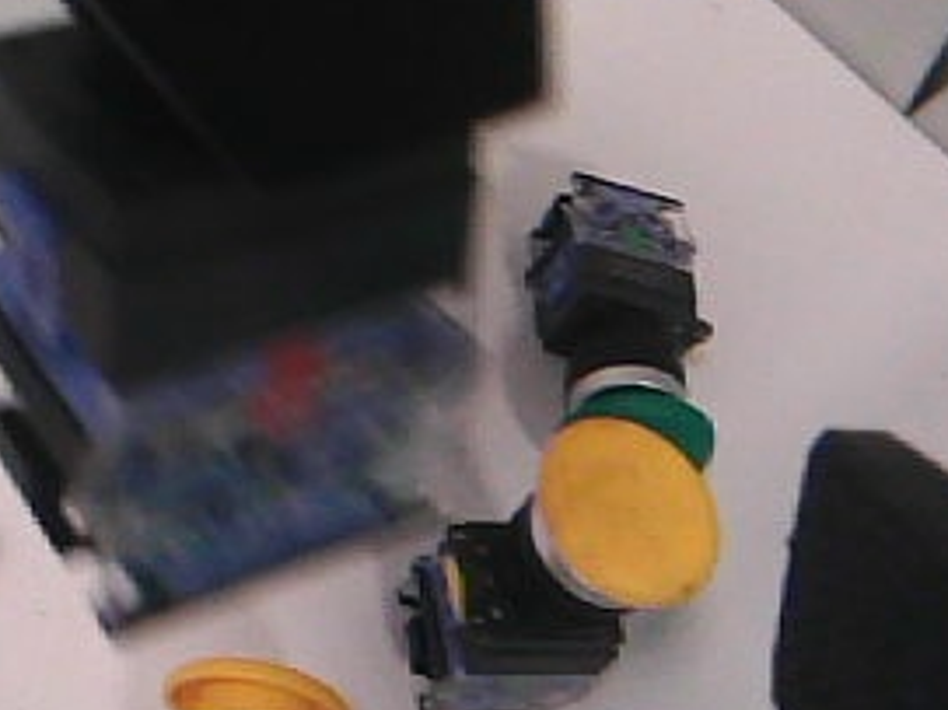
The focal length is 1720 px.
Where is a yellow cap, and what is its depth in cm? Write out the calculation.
Position in the image: (631, 512)
Opposite edges: (552, 440), (701, 589)
Size in pixels = √((701 − 552)² + (589 − 440)²) = 211 px
True size ≈ 4.0 cm
Depth = focal length × true size ÷ size in pixels = 1720 × 4.0 ÷ 211 = 32.6 cm
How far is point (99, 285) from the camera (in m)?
0.132
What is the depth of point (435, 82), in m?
0.119
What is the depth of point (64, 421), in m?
0.149
